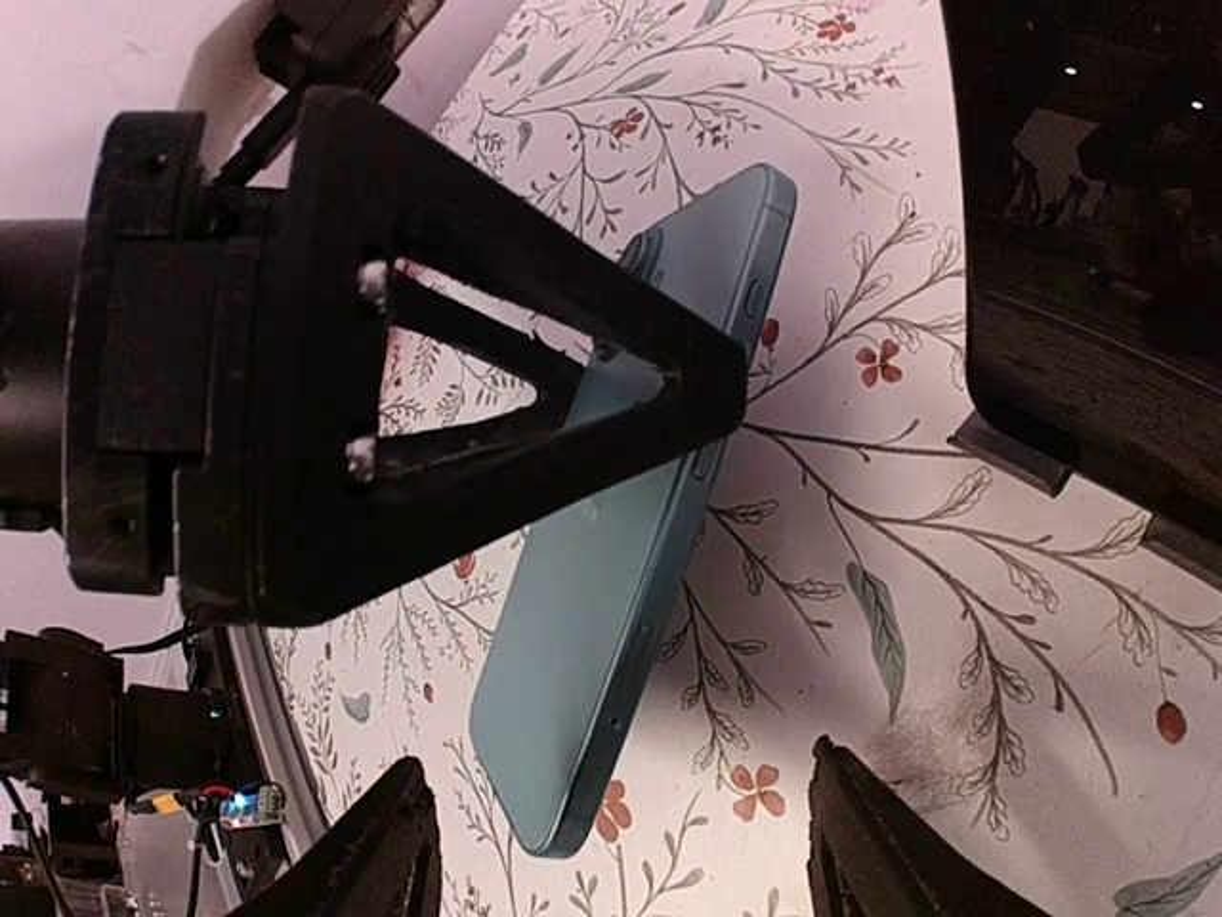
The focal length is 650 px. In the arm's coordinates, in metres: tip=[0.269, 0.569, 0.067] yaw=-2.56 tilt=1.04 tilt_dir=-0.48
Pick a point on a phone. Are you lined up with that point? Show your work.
Phone: at (596, 587)
Going straight down, the gripper lands at: (779, 759)
Gap right in the image ≈ -0.012 m
Gap up in the image ≈ 0.036 m
Image right, in the arm's axes = (cos(yaw), sin(yaw)) = (cos(-2.56), sin(-2.56)) = (-0.836, -0.549)
Image up, in the arm's axes = (-sin(yaw), cos(yaw)) = (0.549, -0.836)
Move = gap right · image right + gap up · image up = -0.012 · (-0.836, -0.549) + 0.036 · (0.549, -0.836) = (0.030, -0.024) m
Goal = tip + move = (0.269, 0.569) + (0.030, -0.024) = (0.299, 0.545) m
Distance to move = √(0.030² + (-0.024)²) = 0.038 m
Lined up (within 0.02 m)? 0.038 ≥ 0.02, so no
